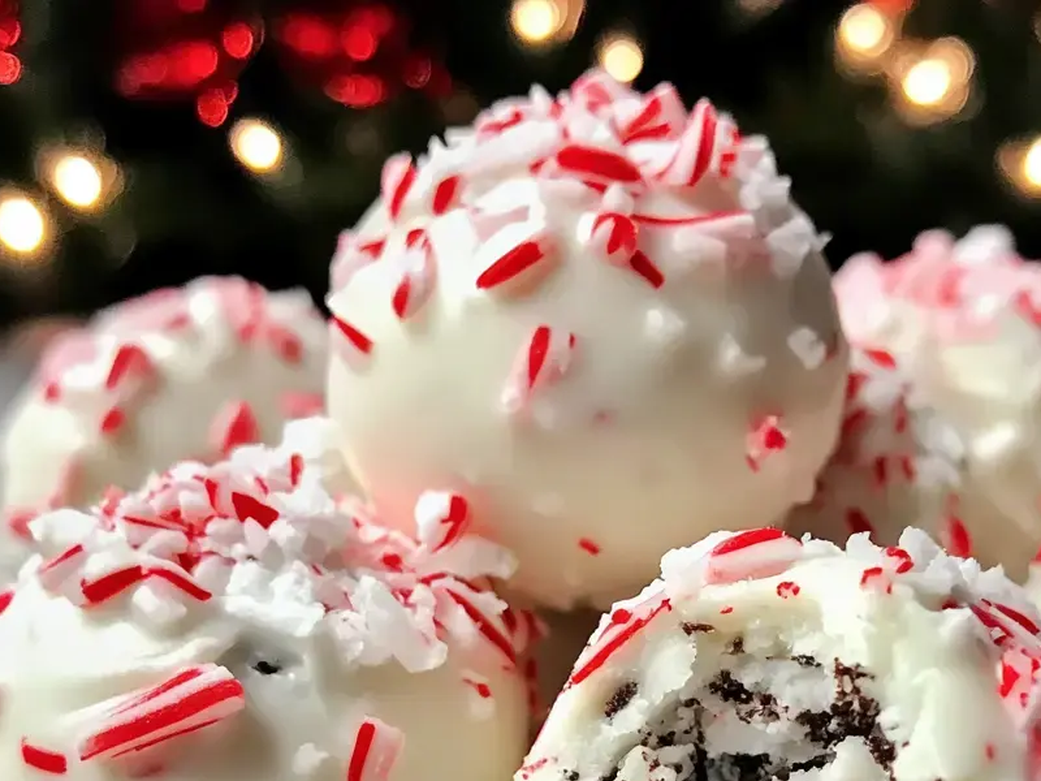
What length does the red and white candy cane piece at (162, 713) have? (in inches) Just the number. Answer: 0.4
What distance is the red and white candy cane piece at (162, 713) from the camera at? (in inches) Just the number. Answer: 5.8
